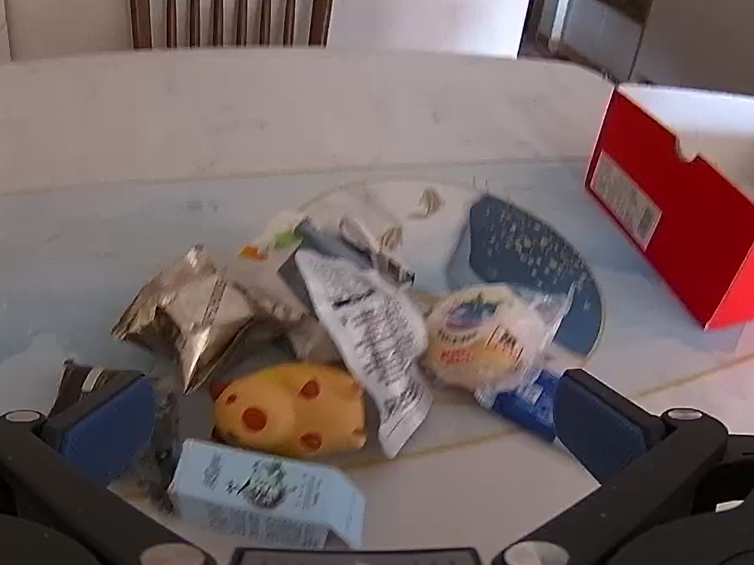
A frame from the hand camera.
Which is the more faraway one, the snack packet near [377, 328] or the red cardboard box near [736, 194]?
red cardboard box
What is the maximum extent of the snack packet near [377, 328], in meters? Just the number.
0.100
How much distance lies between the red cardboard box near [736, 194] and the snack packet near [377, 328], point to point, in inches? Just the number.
11.0
